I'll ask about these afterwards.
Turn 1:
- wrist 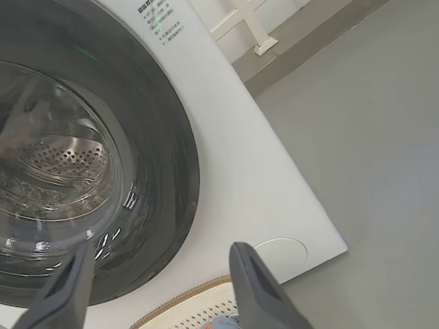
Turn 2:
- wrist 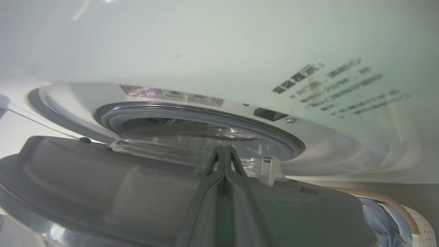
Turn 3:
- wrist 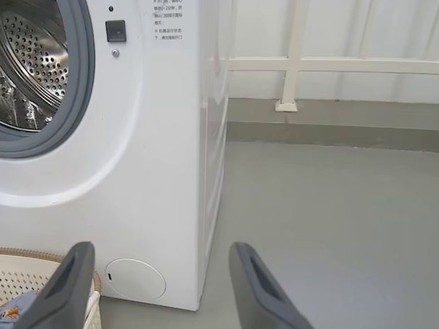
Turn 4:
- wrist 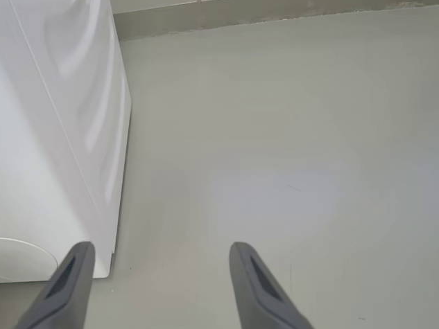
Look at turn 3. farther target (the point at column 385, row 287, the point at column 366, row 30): the point at column 366, row 30
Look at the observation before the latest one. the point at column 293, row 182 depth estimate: 97 cm
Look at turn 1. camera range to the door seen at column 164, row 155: 39 cm
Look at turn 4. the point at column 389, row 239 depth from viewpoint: 48 cm
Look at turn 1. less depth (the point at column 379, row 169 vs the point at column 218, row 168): the point at column 218, row 168
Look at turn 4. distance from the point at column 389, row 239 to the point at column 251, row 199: 18 cm
